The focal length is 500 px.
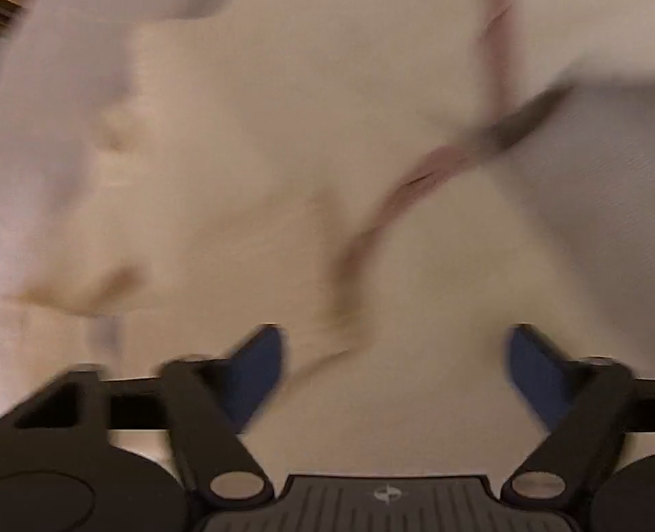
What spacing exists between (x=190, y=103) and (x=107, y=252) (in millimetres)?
140

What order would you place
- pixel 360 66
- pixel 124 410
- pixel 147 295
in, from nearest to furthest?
pixel 124 410, pixel 360 66, pixel 147 295

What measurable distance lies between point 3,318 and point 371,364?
53.6 centimetres

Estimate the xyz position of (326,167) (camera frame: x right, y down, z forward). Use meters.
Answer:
(-0.001, -0.043, 0.216)

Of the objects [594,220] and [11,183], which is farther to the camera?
[11,183]

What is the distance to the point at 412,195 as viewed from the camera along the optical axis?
20.2cm

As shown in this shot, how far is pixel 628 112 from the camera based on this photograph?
0.159 metres

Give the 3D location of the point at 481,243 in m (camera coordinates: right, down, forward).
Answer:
(0.056, -0.008, 0.176)

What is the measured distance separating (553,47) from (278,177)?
13.6cm

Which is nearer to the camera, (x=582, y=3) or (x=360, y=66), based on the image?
(x=582, y=3)

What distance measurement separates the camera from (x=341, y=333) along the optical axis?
8.61 inches

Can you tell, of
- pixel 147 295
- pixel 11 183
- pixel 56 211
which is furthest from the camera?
pixel 11 183

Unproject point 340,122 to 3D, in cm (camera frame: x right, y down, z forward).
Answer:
(0.5, -6.2, 21.2)

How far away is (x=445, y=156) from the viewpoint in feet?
0.630

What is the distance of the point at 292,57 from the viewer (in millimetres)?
232

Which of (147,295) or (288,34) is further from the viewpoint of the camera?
(147,295)

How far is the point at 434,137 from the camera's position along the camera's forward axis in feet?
0.630

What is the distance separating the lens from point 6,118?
690mm

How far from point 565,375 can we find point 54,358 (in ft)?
1.459

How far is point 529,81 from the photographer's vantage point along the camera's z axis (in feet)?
0.599

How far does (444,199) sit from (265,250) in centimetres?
9.2

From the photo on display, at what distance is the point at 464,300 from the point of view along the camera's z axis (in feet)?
0.582

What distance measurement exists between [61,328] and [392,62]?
365mm
